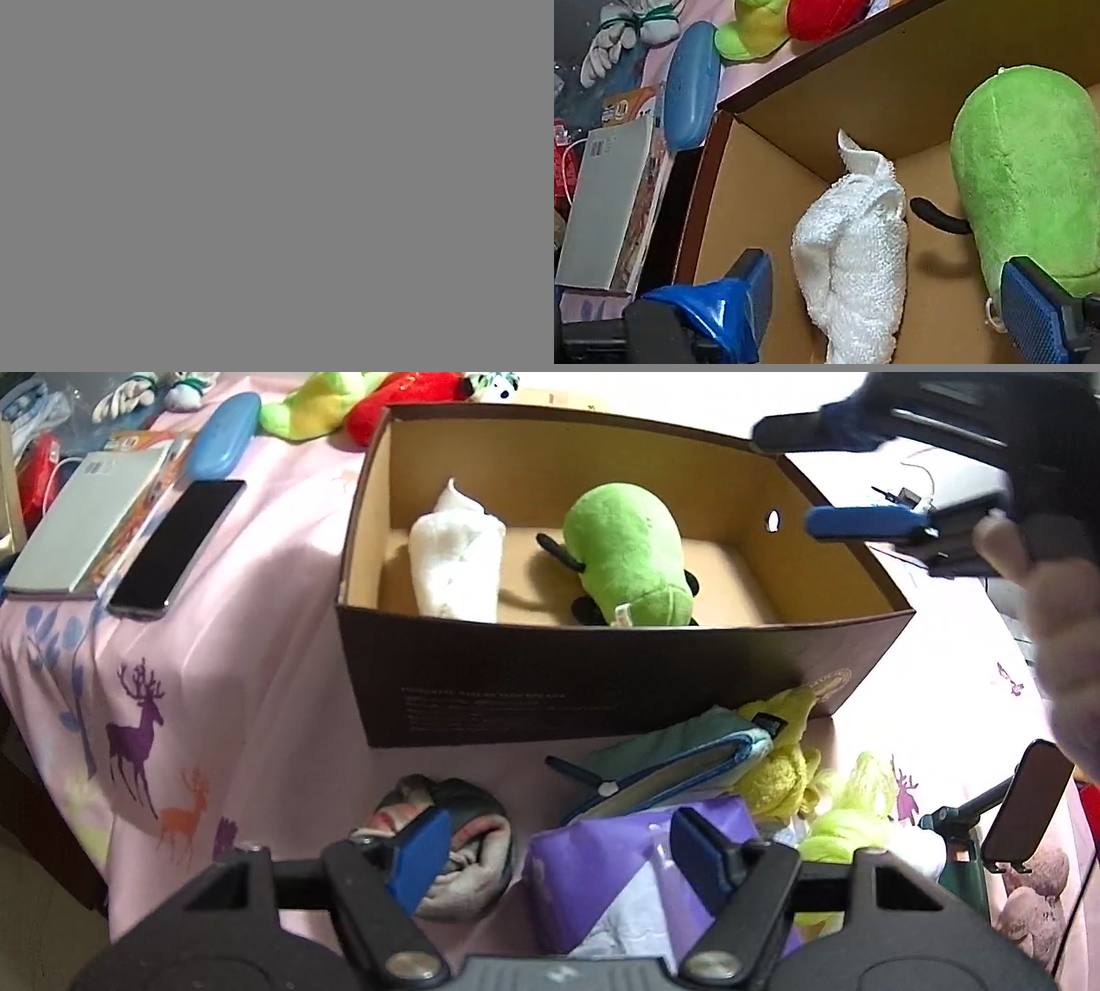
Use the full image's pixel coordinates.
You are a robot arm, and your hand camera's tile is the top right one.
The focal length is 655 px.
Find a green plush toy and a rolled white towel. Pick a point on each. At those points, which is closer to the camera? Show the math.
Green plush toy: at (1033, 185), depth: about 28.6 cm
Rolled white towel: at (854, 281), depth: about 34.4 cm
Comparison: 28.6 < 34.4
Closer to the camera: green plush toy
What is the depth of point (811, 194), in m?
0.452
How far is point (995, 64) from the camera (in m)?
0.364
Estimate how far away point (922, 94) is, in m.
0.387
